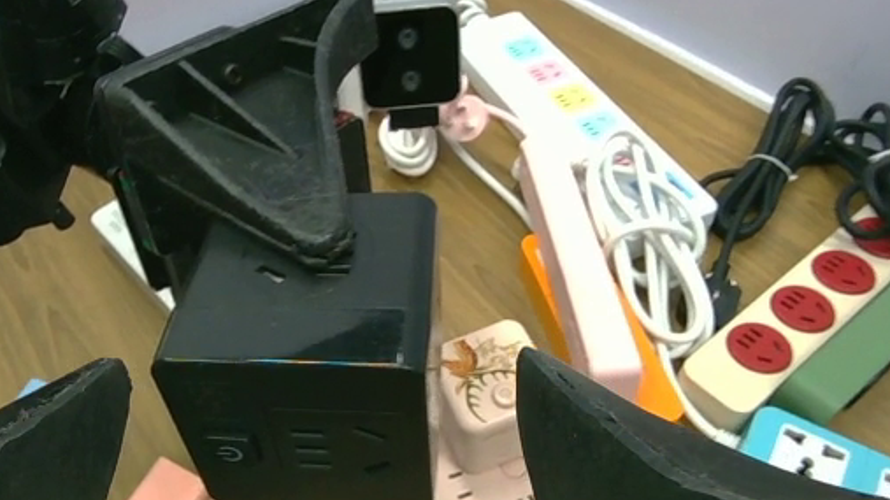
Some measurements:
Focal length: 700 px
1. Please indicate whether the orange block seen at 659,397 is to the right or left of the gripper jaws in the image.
Right.
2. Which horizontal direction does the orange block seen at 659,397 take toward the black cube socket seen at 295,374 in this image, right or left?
Left.
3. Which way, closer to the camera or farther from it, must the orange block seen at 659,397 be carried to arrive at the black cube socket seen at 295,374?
Closer.
